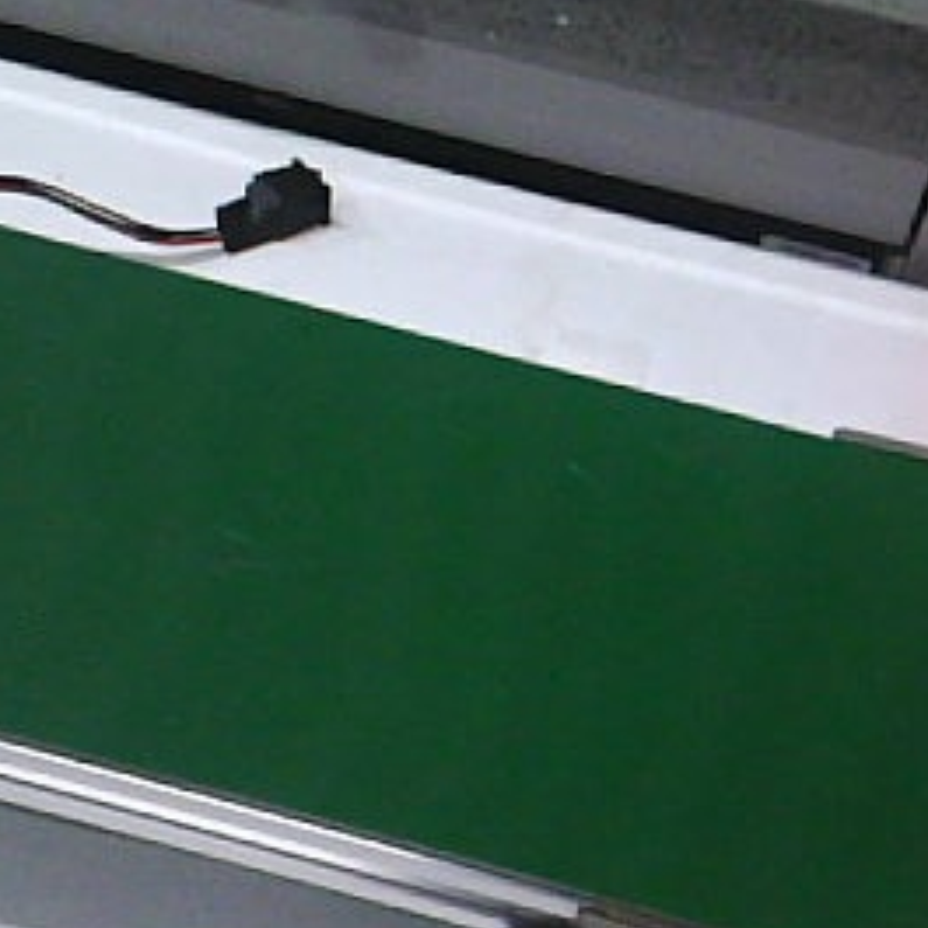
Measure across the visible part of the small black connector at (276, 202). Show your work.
Real span ≈ 3.8 cm
Edge pixels: (219, 222), (328, 185)
Span in pixels = √((328 - 219)² + (222 - 185)²) = 115 px
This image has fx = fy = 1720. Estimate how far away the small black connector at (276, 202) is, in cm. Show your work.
Distance = focal length · real span / span in pixels = 1720 · 3.8 / 115 = 56.8 cm
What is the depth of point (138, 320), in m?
0.425
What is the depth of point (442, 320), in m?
0.550
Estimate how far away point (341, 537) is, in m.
0.385
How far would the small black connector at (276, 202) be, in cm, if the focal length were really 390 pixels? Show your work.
Distance = focal length · real span / span in pixels = 390 · 3.8 / 115 = 12.9 cm
